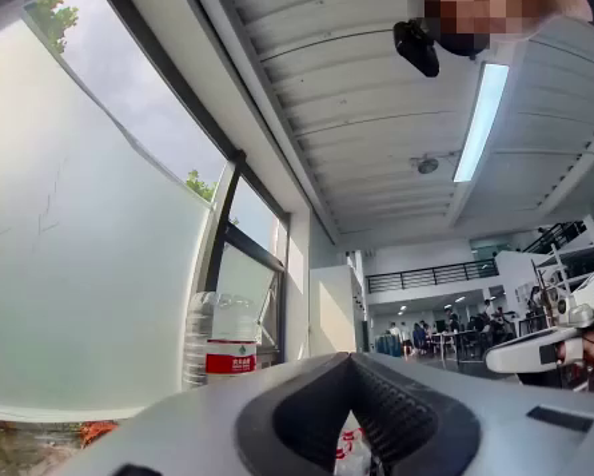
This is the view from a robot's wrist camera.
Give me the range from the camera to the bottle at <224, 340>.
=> About 0.57m.
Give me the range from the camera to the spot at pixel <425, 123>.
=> About 1.46m.
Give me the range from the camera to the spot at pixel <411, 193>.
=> About 2.29m.
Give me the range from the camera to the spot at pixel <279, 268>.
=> About 1.99m.
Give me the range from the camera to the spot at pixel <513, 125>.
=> About 1.13m.
